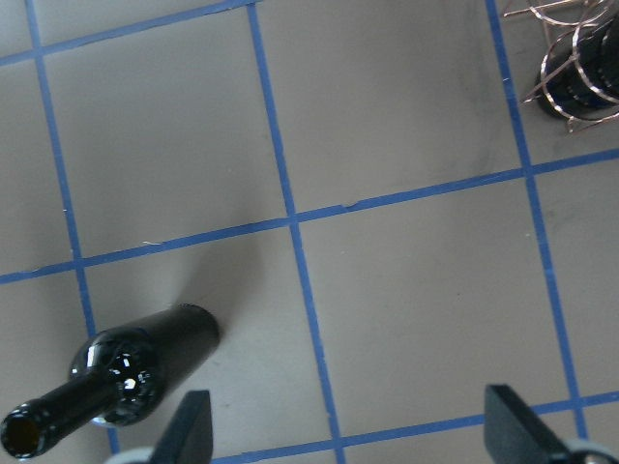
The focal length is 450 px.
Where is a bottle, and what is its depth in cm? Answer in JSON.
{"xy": [133, 362], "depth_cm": 31.9}
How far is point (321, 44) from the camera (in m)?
0.47
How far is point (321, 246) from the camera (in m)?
0.47
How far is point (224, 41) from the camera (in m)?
0.47
